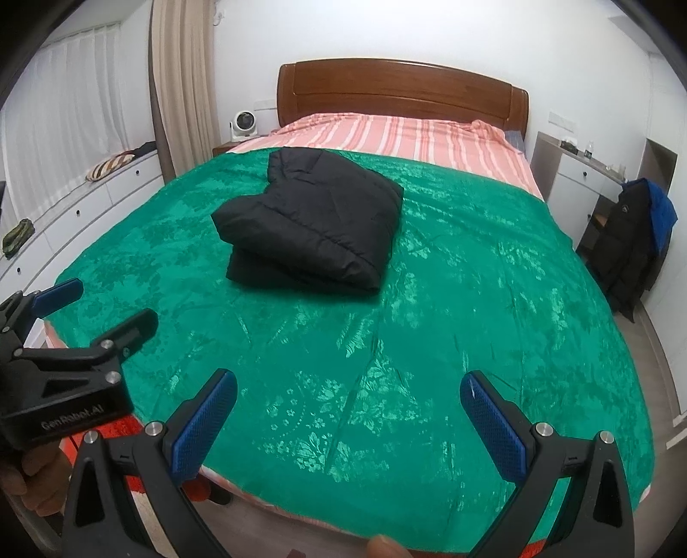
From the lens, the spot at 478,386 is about 3.7 inches away.
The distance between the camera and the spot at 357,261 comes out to 14.6 inches.
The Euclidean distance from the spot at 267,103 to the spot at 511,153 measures 74.7 inches.
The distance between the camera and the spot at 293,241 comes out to 13.8 inches.
